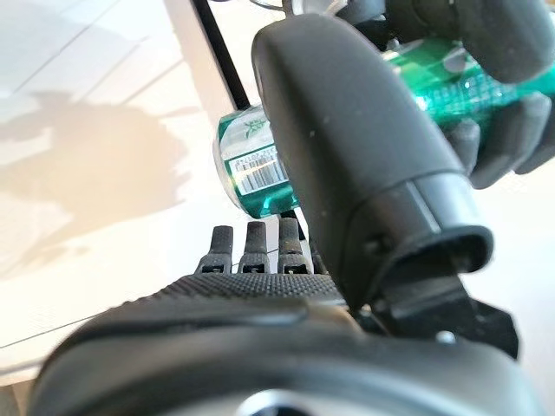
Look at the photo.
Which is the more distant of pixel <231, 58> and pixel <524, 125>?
Pixel <231, 58>.

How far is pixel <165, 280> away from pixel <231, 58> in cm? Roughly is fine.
30 cm.

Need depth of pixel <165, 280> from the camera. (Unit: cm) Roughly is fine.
36 cm.

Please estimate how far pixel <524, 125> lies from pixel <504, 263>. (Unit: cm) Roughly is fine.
25 cm.

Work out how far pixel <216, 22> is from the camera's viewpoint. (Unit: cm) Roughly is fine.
32 cm.

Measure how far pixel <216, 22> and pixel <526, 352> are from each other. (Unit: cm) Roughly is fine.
51 cm.

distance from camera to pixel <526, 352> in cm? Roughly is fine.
28 cm.

